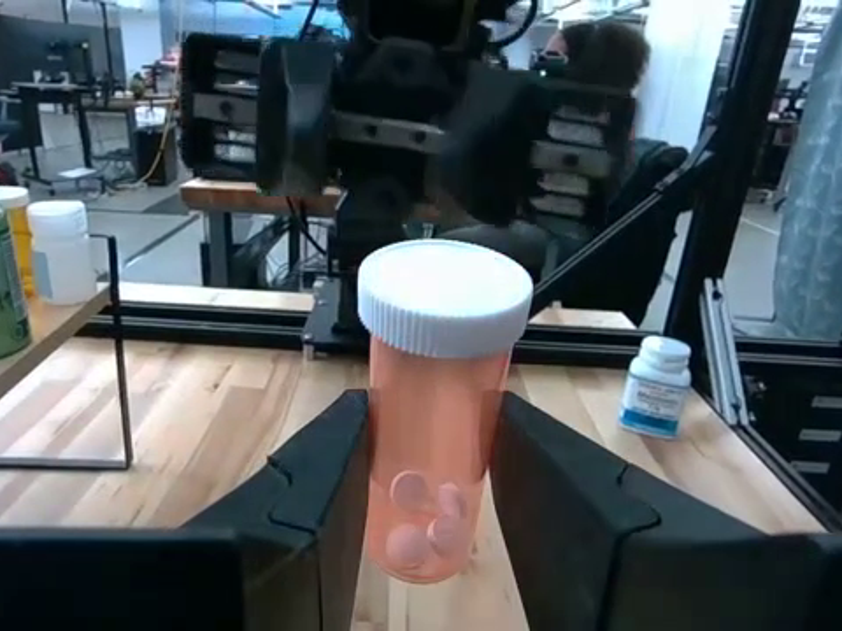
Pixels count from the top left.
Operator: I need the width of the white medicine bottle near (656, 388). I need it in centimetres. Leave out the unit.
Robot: 5
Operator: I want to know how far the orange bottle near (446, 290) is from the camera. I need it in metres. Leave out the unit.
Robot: 0.09
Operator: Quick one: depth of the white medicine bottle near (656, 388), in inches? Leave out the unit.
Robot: 21
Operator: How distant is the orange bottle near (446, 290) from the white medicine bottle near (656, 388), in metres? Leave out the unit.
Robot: 0.50
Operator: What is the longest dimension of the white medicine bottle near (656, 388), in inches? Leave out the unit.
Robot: 4
